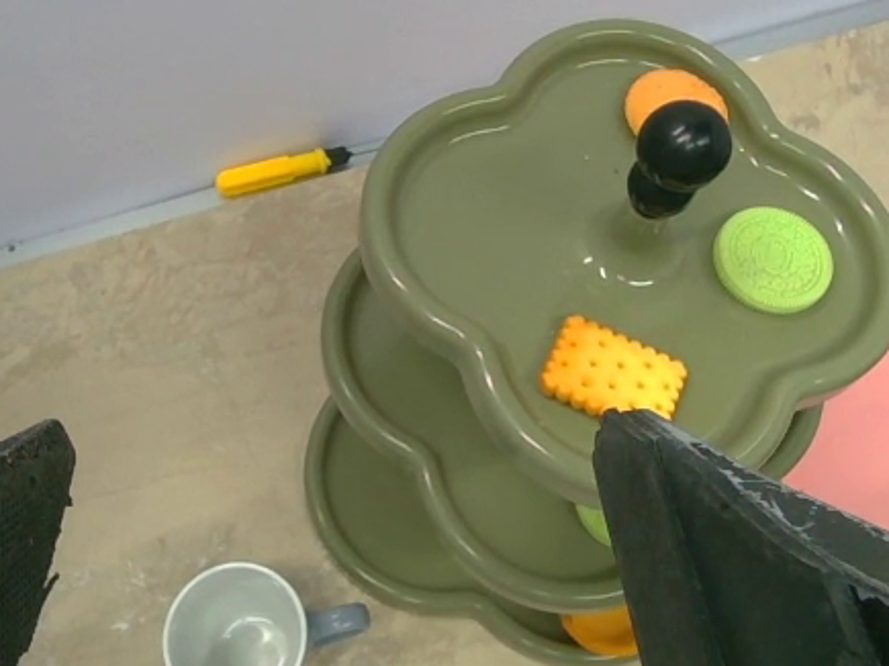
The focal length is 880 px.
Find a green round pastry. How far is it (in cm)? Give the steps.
Pixel: (773, 252)
Edge pixels: (714, 260), (832, 260)
Apparent size = 832 - 714 = 118 px
True size ≈ 4.6 cm
Depth = focal length * true size / apparent size = 880 * 4.6 / 118 = 34.3 cm
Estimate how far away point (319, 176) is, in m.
0.658
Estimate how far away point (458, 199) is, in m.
0.343
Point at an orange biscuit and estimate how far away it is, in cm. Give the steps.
Pixel: (605, 374)
Edge pixels: (552, 351), (676, 405)
Apparent size = sqrt((676 - 552)^2 + (405 - 351)^2) = 135 px
True size ≈ 4.6 cm
Depth = focal length * true size / apparent size = 880 * 4.6 / 135 = 30.0 cm
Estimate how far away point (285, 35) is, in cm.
56.4
